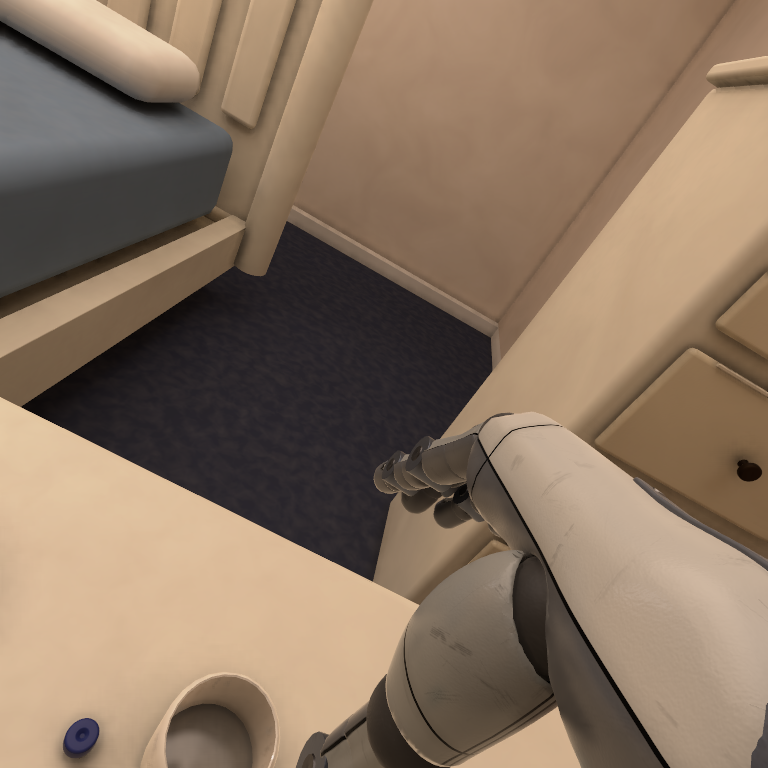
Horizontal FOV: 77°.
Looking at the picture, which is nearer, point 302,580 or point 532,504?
point 532,504

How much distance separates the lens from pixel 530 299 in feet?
9.456

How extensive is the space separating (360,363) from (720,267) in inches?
66.02

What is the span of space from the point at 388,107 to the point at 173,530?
2918mm

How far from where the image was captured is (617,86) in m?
2.526

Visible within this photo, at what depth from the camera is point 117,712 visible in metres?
0.285

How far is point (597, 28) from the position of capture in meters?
2.423

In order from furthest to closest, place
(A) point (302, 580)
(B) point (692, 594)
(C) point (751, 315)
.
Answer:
(C) point (751, 315) > (A) point (302, 580) > (B) point (692, 594)

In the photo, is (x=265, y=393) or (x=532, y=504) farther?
(x=265, y=393)

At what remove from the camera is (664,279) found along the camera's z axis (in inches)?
29.02

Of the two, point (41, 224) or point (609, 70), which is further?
point (609, 70)

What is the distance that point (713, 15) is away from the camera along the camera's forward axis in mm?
2326

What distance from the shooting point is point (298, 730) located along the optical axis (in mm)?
322

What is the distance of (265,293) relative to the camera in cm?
228.1

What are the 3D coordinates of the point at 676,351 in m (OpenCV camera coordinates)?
(0.413, -0.046, 0.680)

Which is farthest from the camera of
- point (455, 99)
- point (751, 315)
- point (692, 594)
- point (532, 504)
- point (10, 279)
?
point (455, 99)

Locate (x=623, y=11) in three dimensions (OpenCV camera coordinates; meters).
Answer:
(1.180, -1.836, 2.375)

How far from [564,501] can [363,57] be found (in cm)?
314.2

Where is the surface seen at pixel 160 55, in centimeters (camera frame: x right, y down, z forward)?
(-61.1, -89.7, 131.6)

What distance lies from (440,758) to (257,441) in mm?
1515

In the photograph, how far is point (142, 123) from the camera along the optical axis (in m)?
1.300

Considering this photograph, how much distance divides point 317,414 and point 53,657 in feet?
4.937

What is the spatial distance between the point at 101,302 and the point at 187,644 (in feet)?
3.433
